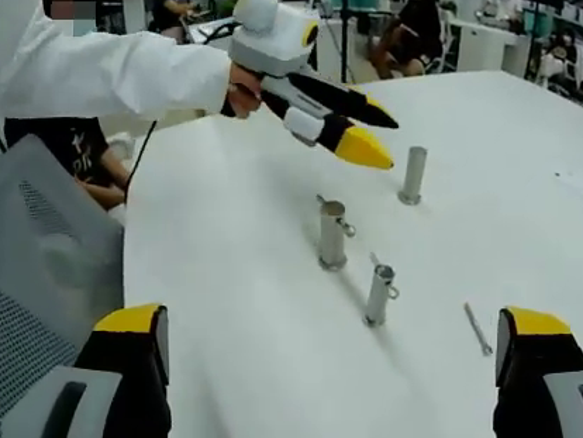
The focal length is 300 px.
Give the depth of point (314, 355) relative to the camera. 20.5 centimetres.
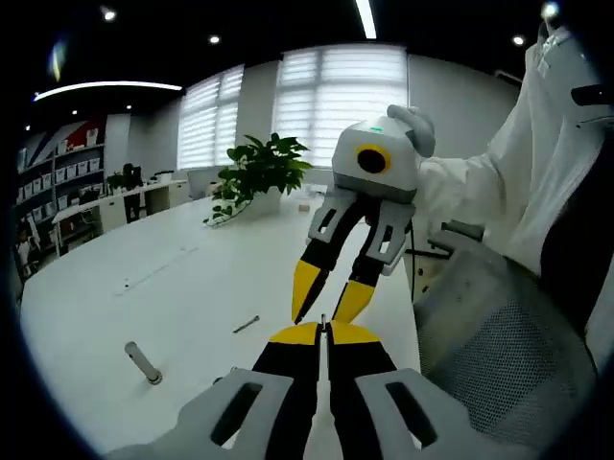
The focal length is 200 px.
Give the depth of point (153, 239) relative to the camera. 54.4 centimetres.
